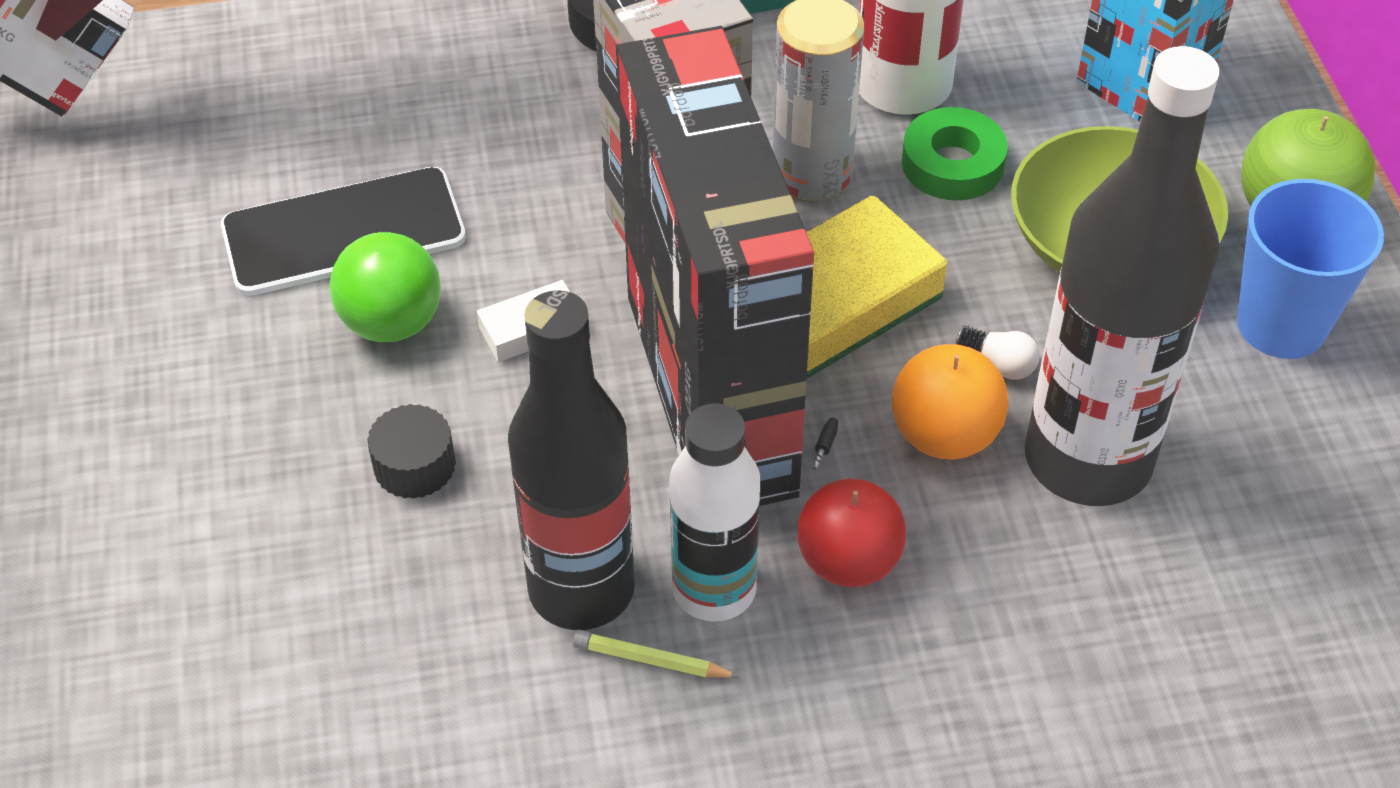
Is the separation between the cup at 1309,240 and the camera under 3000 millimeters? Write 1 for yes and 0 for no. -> 1
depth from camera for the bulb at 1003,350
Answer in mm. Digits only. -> 1177
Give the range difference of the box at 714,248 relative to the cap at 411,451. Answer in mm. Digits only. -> -151
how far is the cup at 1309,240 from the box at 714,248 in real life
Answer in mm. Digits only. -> 428
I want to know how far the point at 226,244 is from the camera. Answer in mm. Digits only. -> 1257
